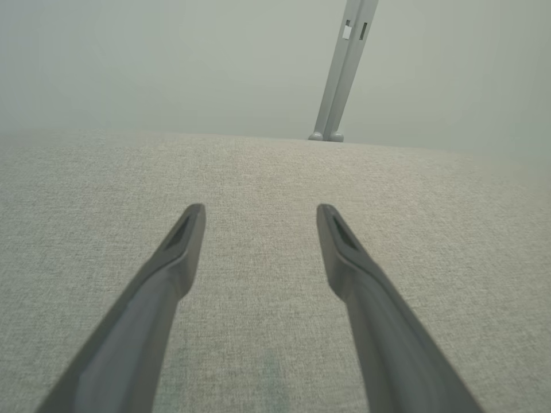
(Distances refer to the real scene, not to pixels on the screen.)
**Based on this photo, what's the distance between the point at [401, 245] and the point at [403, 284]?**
roughly 4 centimeters

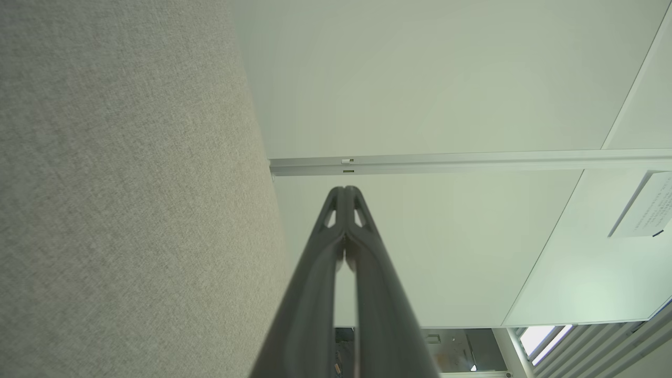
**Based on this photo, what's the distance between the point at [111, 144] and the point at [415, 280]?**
roughly 110 centimeters

